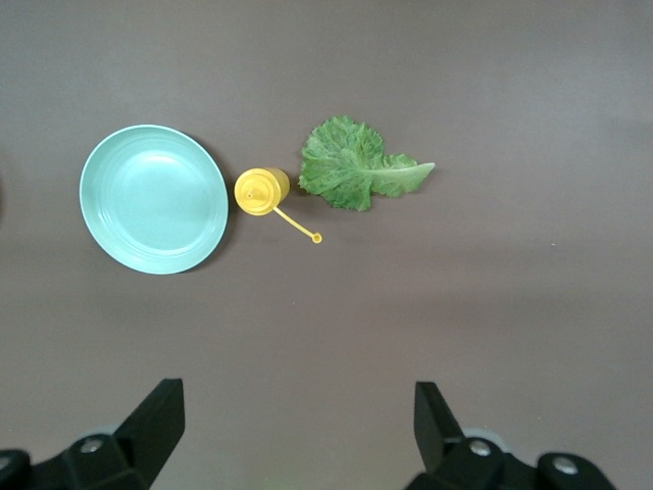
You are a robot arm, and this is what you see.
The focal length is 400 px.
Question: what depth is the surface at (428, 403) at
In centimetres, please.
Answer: 12.9 cm

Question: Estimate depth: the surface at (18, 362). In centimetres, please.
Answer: 60.3 cm

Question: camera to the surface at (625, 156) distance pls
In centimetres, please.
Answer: 52.9 cm

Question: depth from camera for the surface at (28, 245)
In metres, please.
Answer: 0.563 m

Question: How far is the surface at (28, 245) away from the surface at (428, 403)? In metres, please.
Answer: 0.639 m

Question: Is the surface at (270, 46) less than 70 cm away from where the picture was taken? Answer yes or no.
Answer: yes

